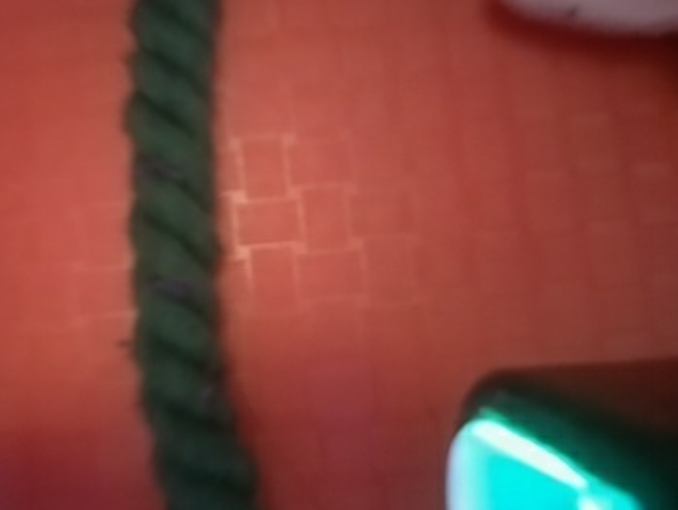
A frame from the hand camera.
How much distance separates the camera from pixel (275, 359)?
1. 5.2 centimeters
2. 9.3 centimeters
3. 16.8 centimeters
2
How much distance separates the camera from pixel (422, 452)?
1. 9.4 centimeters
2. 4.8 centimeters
1
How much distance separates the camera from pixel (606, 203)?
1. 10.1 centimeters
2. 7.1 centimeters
1
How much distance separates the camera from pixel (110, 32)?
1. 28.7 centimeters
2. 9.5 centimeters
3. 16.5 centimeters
2
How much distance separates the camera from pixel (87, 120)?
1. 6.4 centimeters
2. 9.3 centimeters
2
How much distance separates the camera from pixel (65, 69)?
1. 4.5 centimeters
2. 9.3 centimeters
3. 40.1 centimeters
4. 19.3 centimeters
2
